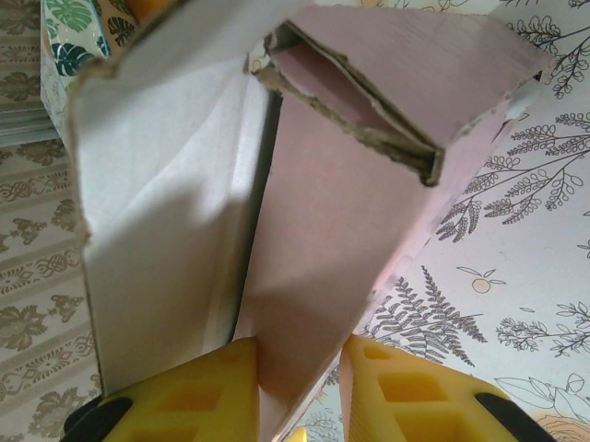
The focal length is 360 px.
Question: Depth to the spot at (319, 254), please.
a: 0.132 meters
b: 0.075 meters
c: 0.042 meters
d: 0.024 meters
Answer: b

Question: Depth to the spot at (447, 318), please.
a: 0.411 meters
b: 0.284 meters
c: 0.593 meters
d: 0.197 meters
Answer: d

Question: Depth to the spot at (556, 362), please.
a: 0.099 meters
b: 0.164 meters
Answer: b

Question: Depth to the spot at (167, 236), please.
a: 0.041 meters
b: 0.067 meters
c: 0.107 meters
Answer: b

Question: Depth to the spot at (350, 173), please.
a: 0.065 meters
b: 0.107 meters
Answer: a

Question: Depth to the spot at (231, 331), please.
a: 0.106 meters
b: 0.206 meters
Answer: a

